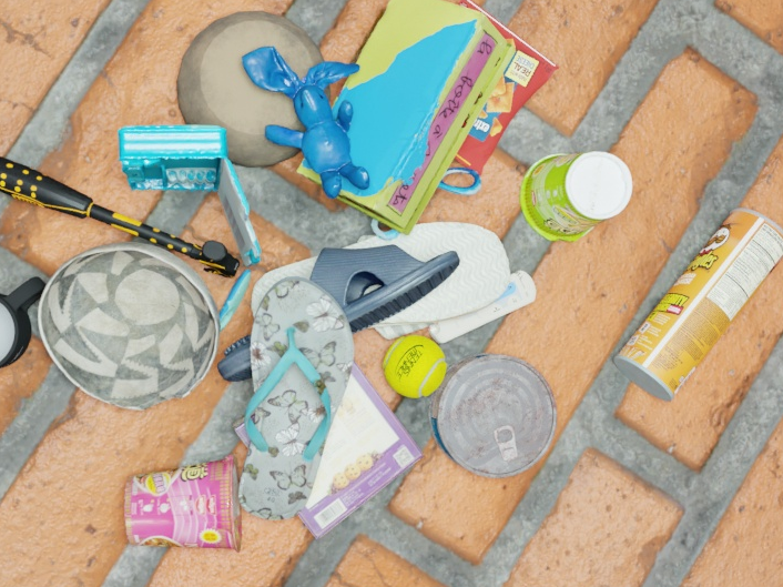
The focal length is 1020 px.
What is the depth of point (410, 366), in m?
1.038
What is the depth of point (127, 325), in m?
0.974
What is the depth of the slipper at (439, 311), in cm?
107.4
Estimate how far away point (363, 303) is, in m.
0.967
